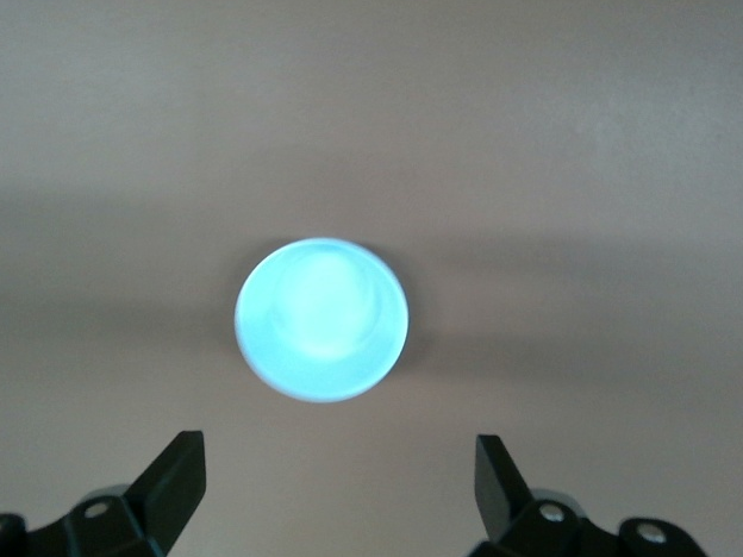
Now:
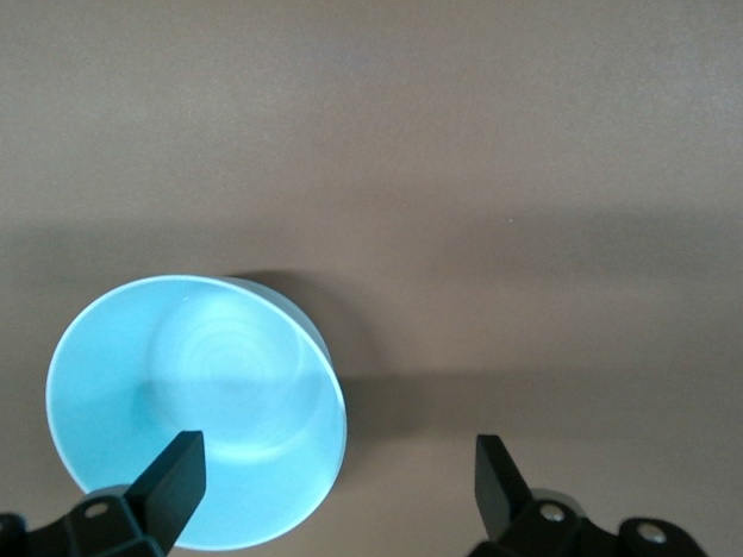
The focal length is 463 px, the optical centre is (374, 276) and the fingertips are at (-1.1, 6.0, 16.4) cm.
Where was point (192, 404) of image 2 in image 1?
[296, 317]
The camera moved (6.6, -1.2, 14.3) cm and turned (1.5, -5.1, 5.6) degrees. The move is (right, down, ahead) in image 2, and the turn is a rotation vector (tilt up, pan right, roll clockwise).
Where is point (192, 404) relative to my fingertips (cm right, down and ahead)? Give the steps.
Same point in image 1: (296, 317)
Lens distortion: small
With the camera's turn undone = (296, 317) rotated by (-1.5, 5.1, -5.6) degrees = (343, 334)
Shift in x = 343 - 192 = 151 px
Pixels from centre = 343 - 374 = -31 px
Depth = (focal length * move right - pixels from centre * move ahead) / shift = (463 * 6.6 - (-31) * 14.3) / 151 = (3055.8 - (-443.3)) / 151 = 3499.1 / 151 = 23.2 cm
Right of the camera = (x - centre x) * depth / focal length = (192 - 374) * 23.2 / 463 = -9.1 cm
Down from the camera = (y - centre y) * depth / focal length = (404 - 276) * 23.2 / 463 = 6.4 cm
From the fingertips = (right, down, depth) - fingertips = (-9.1, 6.4, 23.2) - (-1.1, 6.0, 16.4) = (-8.0, 0.4, 6.8) cm
Between the fingers? no
